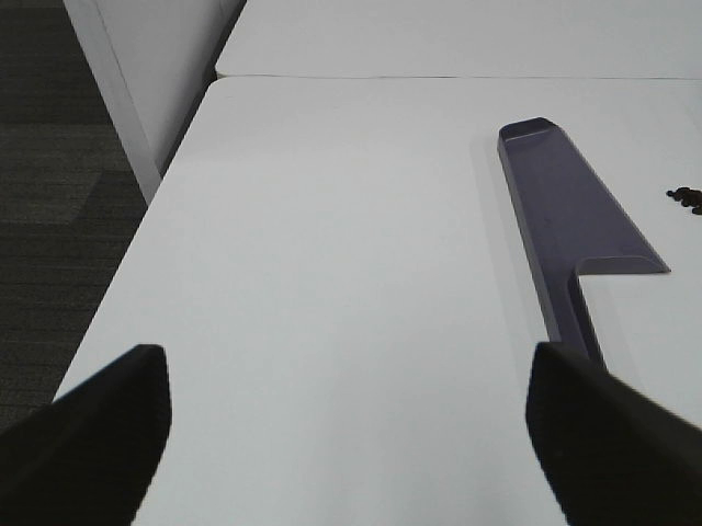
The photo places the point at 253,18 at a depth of seventy-eight centimetres.
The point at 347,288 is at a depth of forty-seven centimetres.
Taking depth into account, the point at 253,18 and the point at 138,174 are thirty-two centimetres apart.
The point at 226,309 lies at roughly forty-six centimetres from the camera.
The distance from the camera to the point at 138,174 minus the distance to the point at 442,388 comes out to nineteen centimetres.
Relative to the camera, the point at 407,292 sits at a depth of forty-six centimetres.
